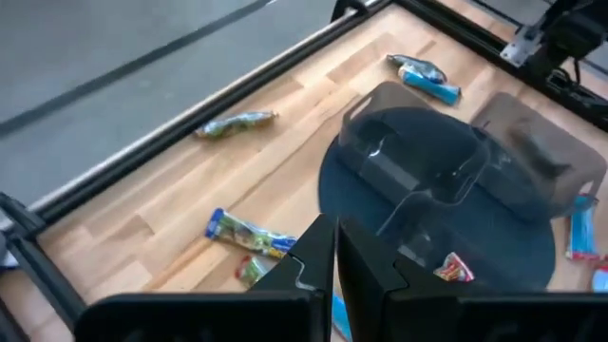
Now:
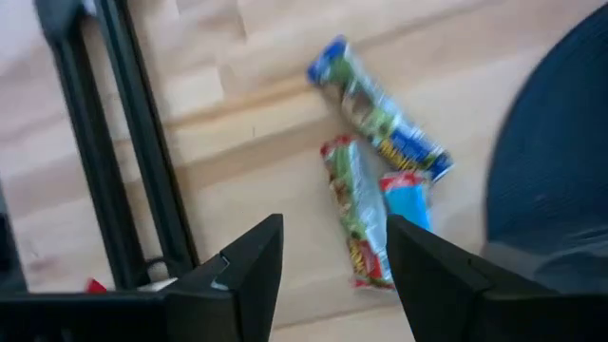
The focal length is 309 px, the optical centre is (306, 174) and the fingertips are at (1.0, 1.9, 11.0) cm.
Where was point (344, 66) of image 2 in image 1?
[228, 220]
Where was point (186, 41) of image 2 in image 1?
[106, 254]
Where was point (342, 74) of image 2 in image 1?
[228, 225]
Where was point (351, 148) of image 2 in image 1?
[254, 261]
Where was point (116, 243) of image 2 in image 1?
out of view
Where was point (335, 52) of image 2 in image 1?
[218, 216]
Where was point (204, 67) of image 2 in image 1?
[128, 265]
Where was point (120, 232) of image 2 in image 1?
out of view
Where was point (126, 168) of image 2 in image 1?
out of view
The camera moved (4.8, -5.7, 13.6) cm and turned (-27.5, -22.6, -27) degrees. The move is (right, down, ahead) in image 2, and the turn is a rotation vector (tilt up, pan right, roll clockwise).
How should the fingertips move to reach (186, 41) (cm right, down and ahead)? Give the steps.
In image 1: (106, 254)
Lens distortion: small
Corrected for the turn = (106, 254) rotated by (27.5, 22.6, 27) degrees = (263, 42)
Disparity in x = 263 − 186 = 77 px
Pixels from centre = 263 − 306 = -43 px
Depth = (focal length × move right − pixels from centre × move ahead) / disparity = (309 × 4.8 − (-43) × 13.6) / 77 = (1483.2 − (-584.8)) / 77 = 2068 / 77 = 26.9 cm
Right of the camera = (x − centre x) × depth / focal length = (186 − 306) × 26.9 / 309 = -10.4 cm
Down from the camera = (y − centre y) × depth / focal length = (41 − 174) × 26.9 / 309 = -11.6 cm
From the fingertips = (right, down, depth) − fingertips = (-10.4, -11.6, 26.9) − (1.0, 1.9, 11.0) = (-11.4, -13.5, 15.9) cm
If I closed now, would that point be between the fingertips? no
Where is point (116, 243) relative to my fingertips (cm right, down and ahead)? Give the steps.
In image 1: out of view, so can't triangulate
Depth by eye ≈ 26.9 cm
Right of the camera ≈ -16.8 cm
Down from the camera ≈ 6.1 cm
From the fingertips = (right, down, depth) − fingertips = (-16.8, 6.1, 26.9) − (1.0, 1.9, 11.0) = (-17.8, 4.2, 15.9) cm
If I closed now, would that point be between the fingertips? no
